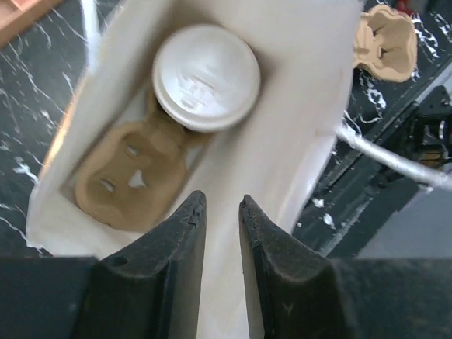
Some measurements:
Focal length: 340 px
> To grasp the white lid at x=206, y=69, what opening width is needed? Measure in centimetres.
9.0cm
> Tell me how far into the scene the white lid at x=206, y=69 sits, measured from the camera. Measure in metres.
0.284m
